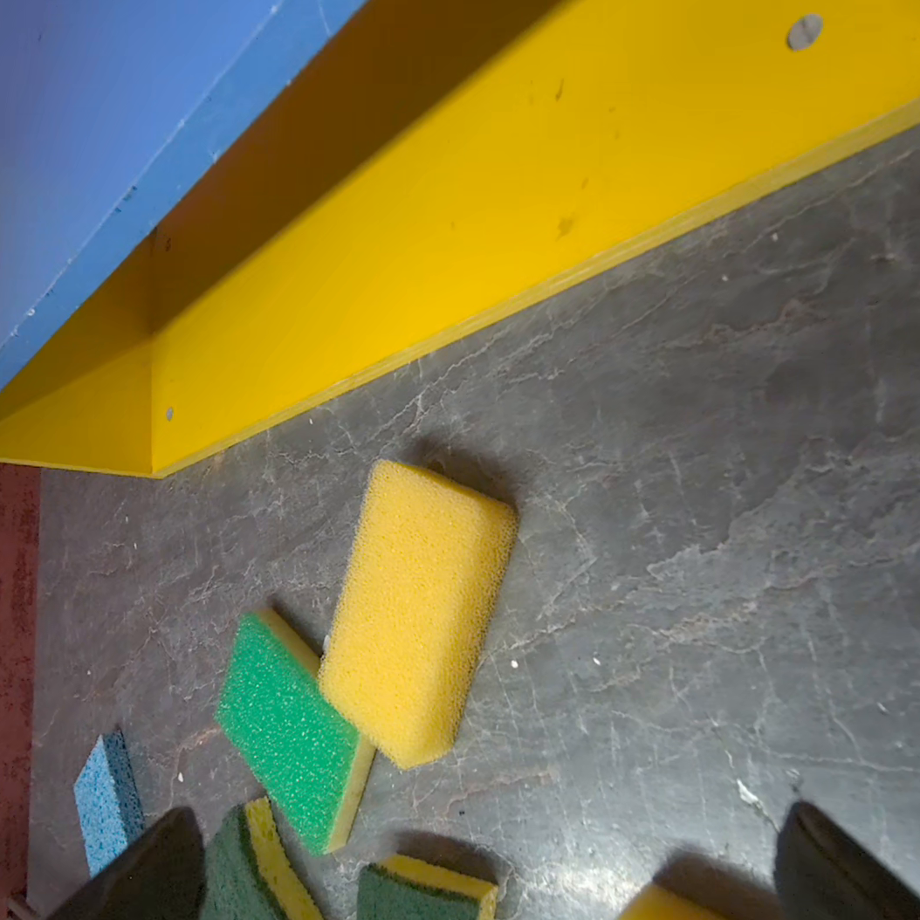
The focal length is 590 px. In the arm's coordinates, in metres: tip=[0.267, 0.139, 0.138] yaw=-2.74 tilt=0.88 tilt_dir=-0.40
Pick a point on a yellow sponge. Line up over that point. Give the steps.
Yellow sponge: pixel (435, 536)
Where the gripper would land: (736, 720)
Gap right in the picture ~ -0.107 m
Gap up in the picture ~ 0.060 m
Picture right, in the arm's axes = (cos(yaw), sin(yaw)) = (cos(-2.74), sin(-2.74)) = (-0.920, -0.391)
Picture up, in the arm's axes = (-sin(yaw), cos(yaw)) = (0.391, -0.920)
Move = gap right * picture right + gap up * picture up = -0.107 * (-0.920, -0.391) + 0.060 * (0.391, -0.920) = (0.122, -0.013) m
Goal = tip + move = (0.267, 0.139) + (0.122, -0.013) = (0.389, 0.126) m
Length of the move = sqrt(0.122**2 + (-0.013)**2) = 0.123 m
Already lined up (within 0.02 m)? 0.123 >= 0.02, so no
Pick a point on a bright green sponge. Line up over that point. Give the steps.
Bright green sponge: pixel (308, 754)
Where the gripper would land: (736, 720)
Gap right in the picture ~ -0.200 m
Gap up in the picture ~ -0.039 m
Picture right, in the arm's axes = (cos(yaw), sin(yaw)) = (cos(-2.74), sin(-2.74)) = (-0.920, -0.391)
Picture up, in the arm's axes = (-sin(yaw), cos(yaw)) = (0.391, -0.920)
Move = gap right * picture right + gap up * picture up = -0.200 * (-0.920, -0.391) + (-0.039) * (0.391, -0.920) = (0.169, 0.114) m
Goal = tip + move = (0.267, 0.139) + (0.169, 0.114) = (0.436, 0.253) m
Length of the move = sqrt(0.169**2 + 0.114**2) = 0.204 m
Already lined up (within 0.02 m)? 0.204 >= 0.02, so no
